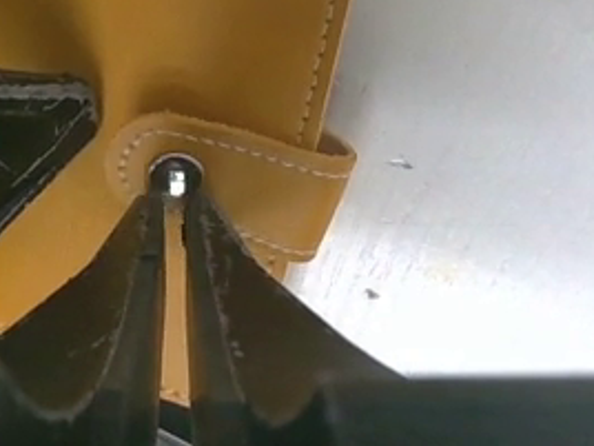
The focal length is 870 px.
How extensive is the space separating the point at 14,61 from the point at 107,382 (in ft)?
0.307

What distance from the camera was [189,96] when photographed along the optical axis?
0.479 feet

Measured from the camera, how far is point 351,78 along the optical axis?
15.6cm

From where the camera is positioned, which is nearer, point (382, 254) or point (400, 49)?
point (400, 49)

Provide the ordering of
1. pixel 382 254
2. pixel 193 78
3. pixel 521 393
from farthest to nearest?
1. pixel 382 254
2. pixel 193 78
3. pixel 521 393

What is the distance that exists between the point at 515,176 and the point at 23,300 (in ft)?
0.336

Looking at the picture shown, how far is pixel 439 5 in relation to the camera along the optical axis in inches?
5.75

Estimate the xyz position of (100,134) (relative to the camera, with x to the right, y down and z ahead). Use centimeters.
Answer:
(-3.6, -1.6, 15.4)

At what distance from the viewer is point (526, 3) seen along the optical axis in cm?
14.3

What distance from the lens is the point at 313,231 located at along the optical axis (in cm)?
15.8

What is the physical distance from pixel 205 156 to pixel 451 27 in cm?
4.7

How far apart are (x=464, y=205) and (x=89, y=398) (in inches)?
4.18

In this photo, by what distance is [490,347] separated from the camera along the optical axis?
0.176 meters

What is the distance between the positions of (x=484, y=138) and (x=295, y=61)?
3.8 cm

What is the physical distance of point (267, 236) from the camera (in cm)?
15.8

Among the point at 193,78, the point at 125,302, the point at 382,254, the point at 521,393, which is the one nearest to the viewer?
the point at 521,393

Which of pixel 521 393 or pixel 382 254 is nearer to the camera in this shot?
pixel 521 393

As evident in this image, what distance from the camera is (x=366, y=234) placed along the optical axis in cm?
17.1

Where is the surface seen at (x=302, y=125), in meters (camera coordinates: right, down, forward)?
(0.001, -0.016, 0.146)

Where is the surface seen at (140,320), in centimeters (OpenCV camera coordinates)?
(-1.8, 1.1, 10.2)

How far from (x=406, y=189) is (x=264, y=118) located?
0.033m

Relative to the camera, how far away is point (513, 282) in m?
0.168

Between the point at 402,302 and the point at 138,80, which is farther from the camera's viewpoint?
the point at 402,302
